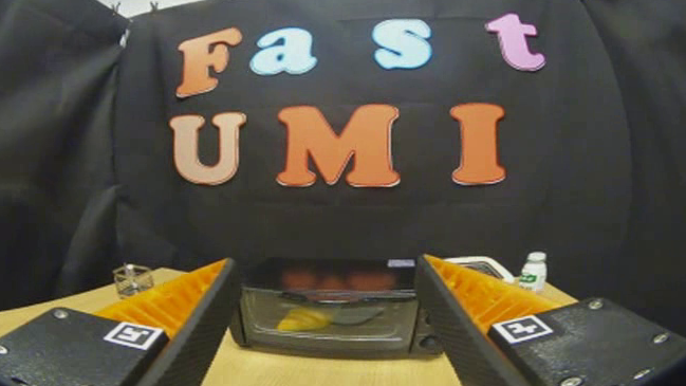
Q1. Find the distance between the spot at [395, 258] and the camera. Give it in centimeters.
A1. Roughly 103.1 centimeters from the viewpoint.

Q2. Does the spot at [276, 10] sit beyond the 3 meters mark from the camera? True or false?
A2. false

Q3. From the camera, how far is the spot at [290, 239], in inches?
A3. Approximately 42.3 inches.

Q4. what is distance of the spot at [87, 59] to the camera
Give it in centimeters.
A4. It's 96.4 centimeters away.

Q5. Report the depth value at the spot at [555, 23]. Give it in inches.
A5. 36.7 inches.

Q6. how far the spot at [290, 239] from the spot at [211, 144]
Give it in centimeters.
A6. They're about 45.1 centimeters apart.

